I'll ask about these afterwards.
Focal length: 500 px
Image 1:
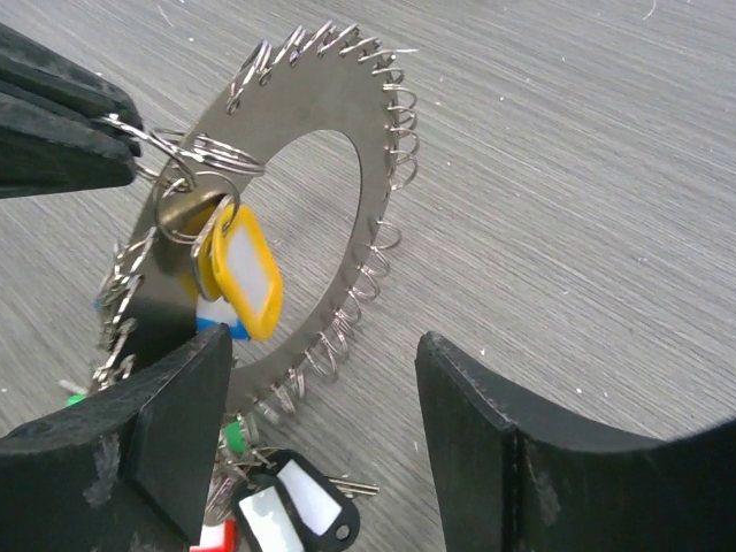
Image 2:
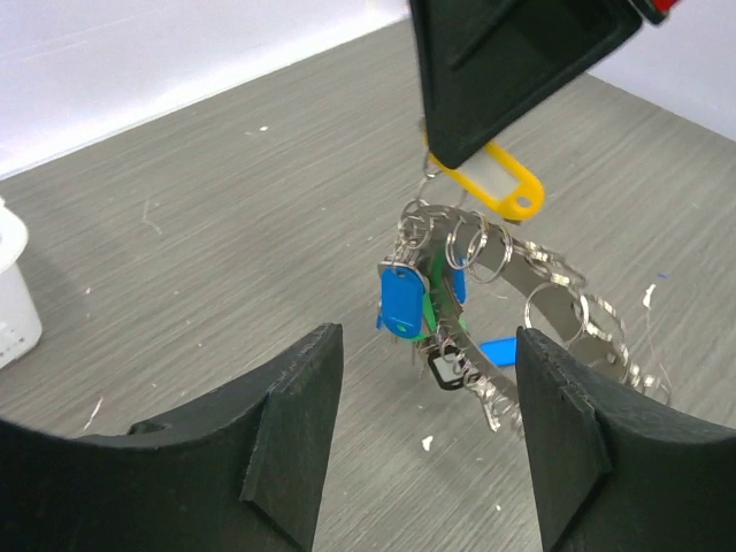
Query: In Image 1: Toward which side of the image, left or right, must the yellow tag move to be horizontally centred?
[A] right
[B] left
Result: A
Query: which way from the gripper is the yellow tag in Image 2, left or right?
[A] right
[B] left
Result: A
